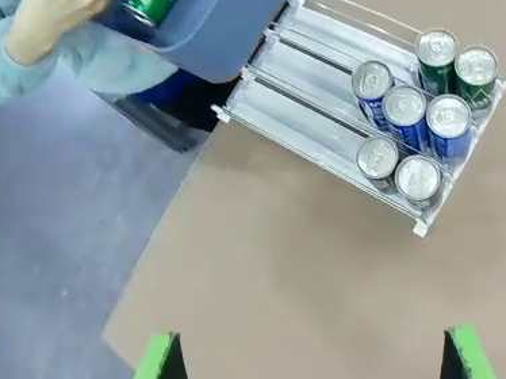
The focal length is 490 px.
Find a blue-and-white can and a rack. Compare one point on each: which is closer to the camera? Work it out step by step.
Blue-and-white can: at (449, 115), depth ≈ 53.7 cm
Rack: at (292, 96), depth ≈ 75.2 cm
Comparison: 53.7 < 75.2
Closer to the camera: blue-and-white can
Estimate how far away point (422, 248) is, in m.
0.659
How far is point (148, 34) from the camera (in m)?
0.550
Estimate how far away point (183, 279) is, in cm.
75.1
